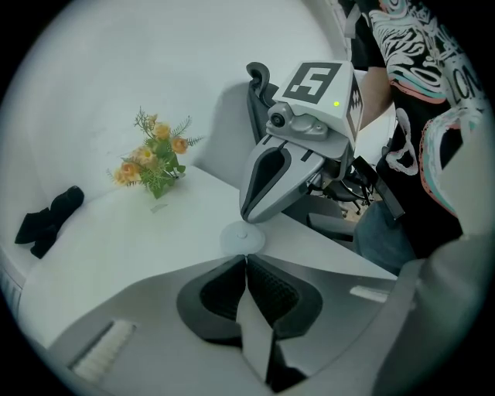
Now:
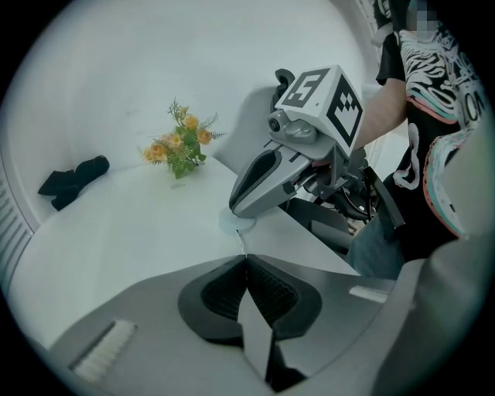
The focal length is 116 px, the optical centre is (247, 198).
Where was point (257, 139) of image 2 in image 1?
[240, 138]
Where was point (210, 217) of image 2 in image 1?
[205, 243]
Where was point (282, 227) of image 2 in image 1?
[291, 235]
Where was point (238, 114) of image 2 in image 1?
[213, 116]
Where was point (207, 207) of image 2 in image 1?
[199, 230]
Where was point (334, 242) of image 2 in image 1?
[334, 231]
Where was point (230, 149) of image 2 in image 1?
[211, 154]
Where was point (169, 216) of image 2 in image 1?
[156, 251]
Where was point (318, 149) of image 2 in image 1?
[332, 147]
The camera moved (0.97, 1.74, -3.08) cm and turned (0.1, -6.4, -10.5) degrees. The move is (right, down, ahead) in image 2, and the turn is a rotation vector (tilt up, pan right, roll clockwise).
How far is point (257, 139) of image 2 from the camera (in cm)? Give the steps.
Match in image 1: (240, 138)
Lens distortion: small
Without the rotation = (240, 138) rotated by (-0.1, 6.4, 10.5) degrees = (264, 139)
Parallax in x = 264 - 257 = 7 px, too small to triangulate
Estimated depth ≈ 56.3 cm
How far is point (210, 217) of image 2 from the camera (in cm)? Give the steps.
Match in image 1: (205, 243)
Lens distortion: small
Without the rotation = (205, 243) rotated by (-0.1, 6.4, 10.5) degrees = (212, 235)
Parallax in y = 235 - 217 = 18 px
Pixels from centre = 235 - 198 = 37 px
Depth = (focal length * move down - pixels from centre * move ahead) / parallax = (116 * 1.74 - 37 * (-3.08)) / 18 = (201.84 - (-113.96)) / 18 = 315.8 / 18 = 17.5 cm
